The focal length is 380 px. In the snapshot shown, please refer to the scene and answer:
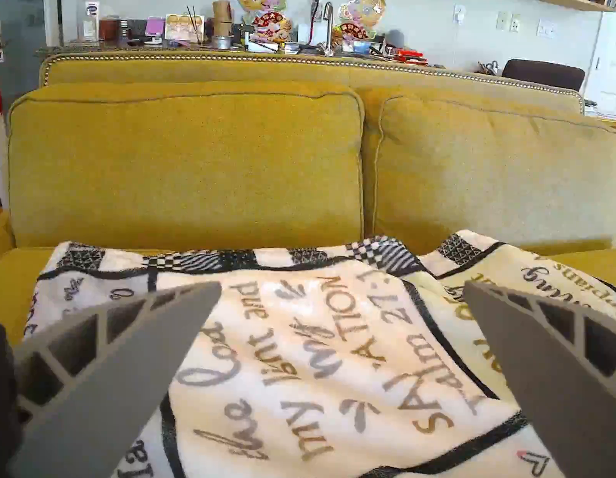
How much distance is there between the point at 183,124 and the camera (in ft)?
1.99

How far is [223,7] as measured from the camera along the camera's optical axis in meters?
1.72

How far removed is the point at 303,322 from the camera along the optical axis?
404 millimetres

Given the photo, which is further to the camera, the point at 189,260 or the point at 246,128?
the point at 246,128

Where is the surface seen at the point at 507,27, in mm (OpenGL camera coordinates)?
(1275, 1335, -2072)

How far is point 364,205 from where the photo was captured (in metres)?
0.71

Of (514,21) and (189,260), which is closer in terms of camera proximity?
(189,260)

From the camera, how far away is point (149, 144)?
60.3 centimetres

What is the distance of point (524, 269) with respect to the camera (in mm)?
499

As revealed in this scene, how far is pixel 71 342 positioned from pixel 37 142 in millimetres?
697

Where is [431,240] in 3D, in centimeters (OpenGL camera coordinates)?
(23.2, -0.7, -69.0)

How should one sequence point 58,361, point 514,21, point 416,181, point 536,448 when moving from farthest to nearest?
point 514,21, point 416,181, point 536,448, point 58,361

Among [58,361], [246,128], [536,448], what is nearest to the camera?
[58,361]

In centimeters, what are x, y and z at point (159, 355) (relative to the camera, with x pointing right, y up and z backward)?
(-3.4, -2.7, -8.8)

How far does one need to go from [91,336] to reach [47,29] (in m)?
2.46

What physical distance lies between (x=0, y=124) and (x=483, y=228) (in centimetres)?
187.4

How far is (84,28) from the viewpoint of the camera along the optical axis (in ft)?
5.27

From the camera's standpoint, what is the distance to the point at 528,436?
0.907 feet

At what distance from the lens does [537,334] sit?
0.08 meters

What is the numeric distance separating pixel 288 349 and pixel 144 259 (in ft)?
0.71

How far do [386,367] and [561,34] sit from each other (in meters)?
2.82

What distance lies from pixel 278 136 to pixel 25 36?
192.6 centimetres

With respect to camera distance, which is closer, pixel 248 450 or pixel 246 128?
pixel 248 450
